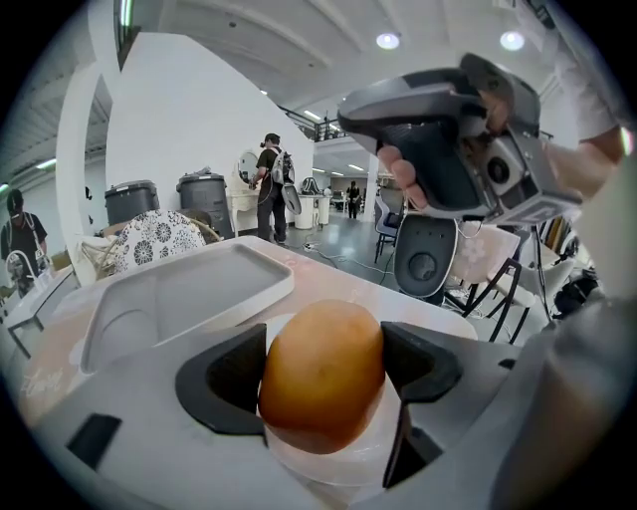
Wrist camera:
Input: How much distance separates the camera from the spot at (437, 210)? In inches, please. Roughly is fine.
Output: Around 4 in.
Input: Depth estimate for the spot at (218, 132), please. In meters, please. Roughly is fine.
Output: That's 1.70 m.
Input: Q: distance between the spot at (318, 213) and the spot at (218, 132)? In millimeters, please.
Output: Around 2843 mm.
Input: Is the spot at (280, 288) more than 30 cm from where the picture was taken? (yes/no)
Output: no
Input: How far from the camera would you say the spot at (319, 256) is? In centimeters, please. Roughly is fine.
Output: Roughly 203 cm from the viewpoint.
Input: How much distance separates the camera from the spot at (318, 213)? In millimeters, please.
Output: The camera is 3942 mm from the spot at (318, 213).
